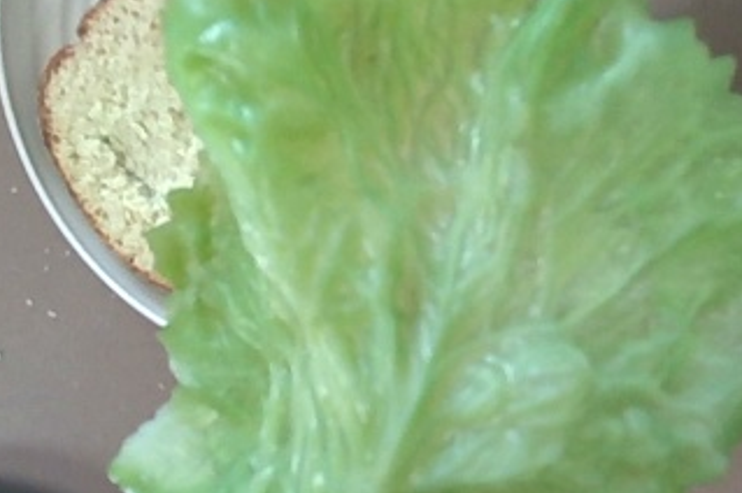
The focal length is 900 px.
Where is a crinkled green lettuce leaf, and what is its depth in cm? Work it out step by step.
Pixel: (440, 280)
Edges: (113, 475), (689, 27)
Apparent size = sqrt((689 - 113)^2 + (475 - 27)^2) = 730 px
Actual size ≈ 12.8 cm
Distance from the camera = focal length * actual size / apparent size = 900 * 12.8 / 730 = 15.8 cm
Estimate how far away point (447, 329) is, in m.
0.147
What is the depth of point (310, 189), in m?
0.149
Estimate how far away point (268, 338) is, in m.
0.155
